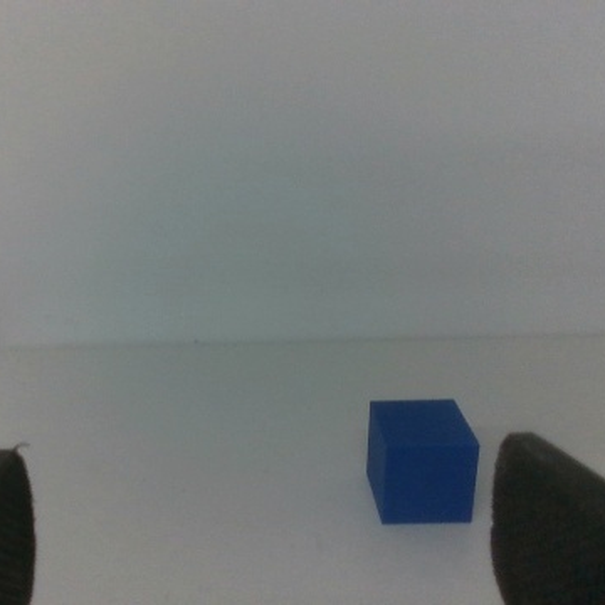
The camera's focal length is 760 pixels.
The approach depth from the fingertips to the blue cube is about 0.261 m.
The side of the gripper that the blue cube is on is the right.
